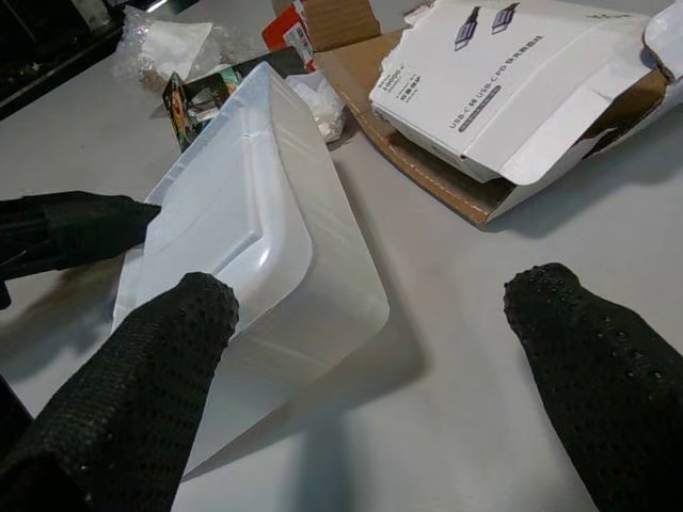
the spot at pixel (72, 224) distance to camera - 0.203 m
camera depth of the spot at pixel (641, 494) - 0.061 m
Euclidean distance the spot at pixel (396, 410) to the spot at pixel (128, 373) - 0.092 m
distance from camera to the spot at pixel (93, 282) - 0.261 m
real distance the spot at pixel (252, 171) to the spot at pixel (284, 217) - 0.036 m
